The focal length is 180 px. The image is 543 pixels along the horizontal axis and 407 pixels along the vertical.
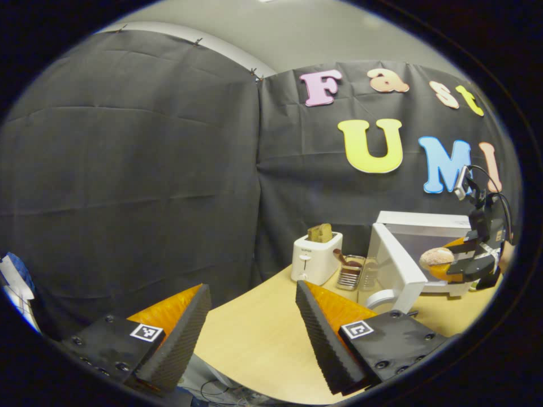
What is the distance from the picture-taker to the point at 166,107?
575mm

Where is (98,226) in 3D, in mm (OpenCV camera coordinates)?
(-570, 84, 390)

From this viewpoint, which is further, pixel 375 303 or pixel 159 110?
pixel 159 110

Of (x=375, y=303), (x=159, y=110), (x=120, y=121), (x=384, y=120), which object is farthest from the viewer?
(x=384, y=120)

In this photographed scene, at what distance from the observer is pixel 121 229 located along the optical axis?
1.524ft

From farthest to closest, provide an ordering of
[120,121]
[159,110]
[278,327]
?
1. [159,110]
2. [120,121]
3. [278,327]

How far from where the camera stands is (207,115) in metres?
0.750

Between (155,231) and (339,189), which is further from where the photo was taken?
(339,189)

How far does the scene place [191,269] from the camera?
2.268ft

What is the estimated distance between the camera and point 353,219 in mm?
857

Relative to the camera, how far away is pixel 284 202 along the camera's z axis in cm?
103.0

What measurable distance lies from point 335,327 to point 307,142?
1017 millimetres

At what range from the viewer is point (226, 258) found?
2.805ft

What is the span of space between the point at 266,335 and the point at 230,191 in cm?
72.9

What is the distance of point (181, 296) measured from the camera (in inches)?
3.98

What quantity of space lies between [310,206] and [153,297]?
3.011ft

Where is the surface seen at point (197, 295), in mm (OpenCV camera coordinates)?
(-53, 77, 109)

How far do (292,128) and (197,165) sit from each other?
24.36 inches

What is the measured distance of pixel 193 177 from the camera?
71.1 cm

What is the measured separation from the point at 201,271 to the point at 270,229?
48.6cm

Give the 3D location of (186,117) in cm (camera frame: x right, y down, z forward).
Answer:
(-36.6, -44.7, 66.1)

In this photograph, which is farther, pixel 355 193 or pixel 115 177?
pixel 355 193

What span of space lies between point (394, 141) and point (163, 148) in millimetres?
1082
